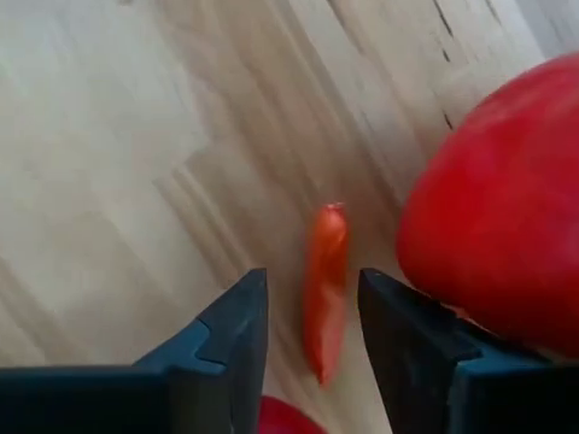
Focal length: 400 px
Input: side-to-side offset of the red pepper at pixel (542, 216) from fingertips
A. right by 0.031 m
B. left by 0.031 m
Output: A. right by 0.031 m
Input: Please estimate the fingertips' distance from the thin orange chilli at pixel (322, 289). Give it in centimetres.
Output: 0.6 cm
